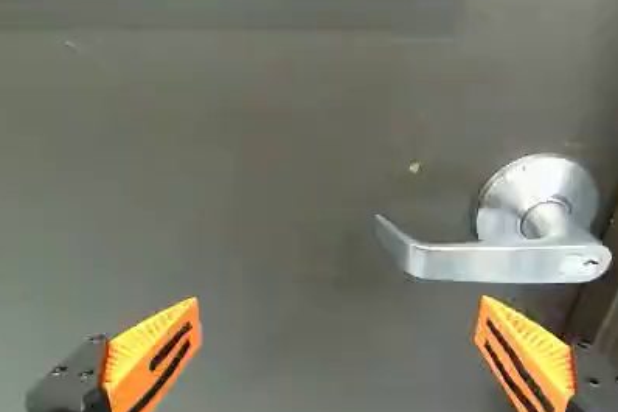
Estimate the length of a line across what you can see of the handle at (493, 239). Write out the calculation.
Physical size: about 7.3 cm
Endpoints: (491, 179), (495, 282)
Apparent size = sqrt((495 - 491)^2 + (282 - 179)^2) = 103 px
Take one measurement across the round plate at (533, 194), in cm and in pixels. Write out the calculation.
Physical size: about 8.4 cm
Endpoints: (477, 201), (596, 187)
Apparent size = sqrt((596 - 477)^2 + (201 - 187)^2) = 120 px
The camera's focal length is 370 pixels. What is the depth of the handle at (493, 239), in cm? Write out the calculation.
Depth = focal length * physical size / apparent size = 370 * 7.3 / 103 = 26.2 cm
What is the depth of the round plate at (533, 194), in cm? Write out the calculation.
Depth = focal length * physical size / apparent size = 370 * 8.4 / 120 = 25.9 cm
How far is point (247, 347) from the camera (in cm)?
33.4
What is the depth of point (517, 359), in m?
0.143
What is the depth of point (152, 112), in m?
0.257
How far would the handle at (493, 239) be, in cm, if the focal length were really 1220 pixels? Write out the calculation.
Depth = focal length * physical size / apparent size = 1220 * 7.3 / 103 = 86.5 cm
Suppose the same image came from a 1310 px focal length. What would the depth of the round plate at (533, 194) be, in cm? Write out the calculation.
Depth = focal length * physical size / apparent size = 1310 * 8.4 / 120 = 91.7 cm
